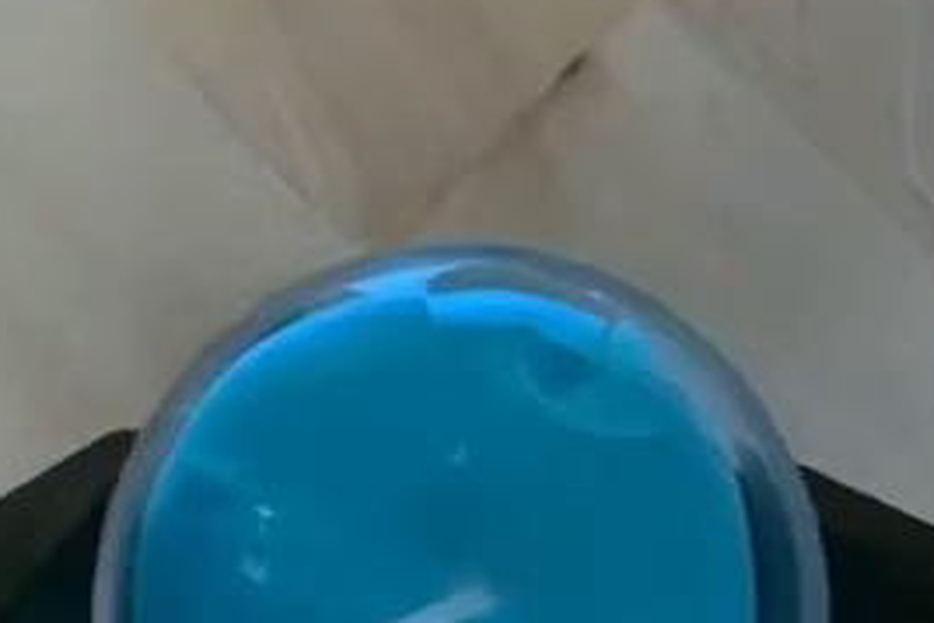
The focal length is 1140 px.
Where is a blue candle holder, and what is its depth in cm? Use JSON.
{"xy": [446, 586], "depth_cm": 8.3}
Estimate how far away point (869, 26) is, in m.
0.127
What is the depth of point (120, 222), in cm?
12.3
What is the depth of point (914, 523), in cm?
8.4
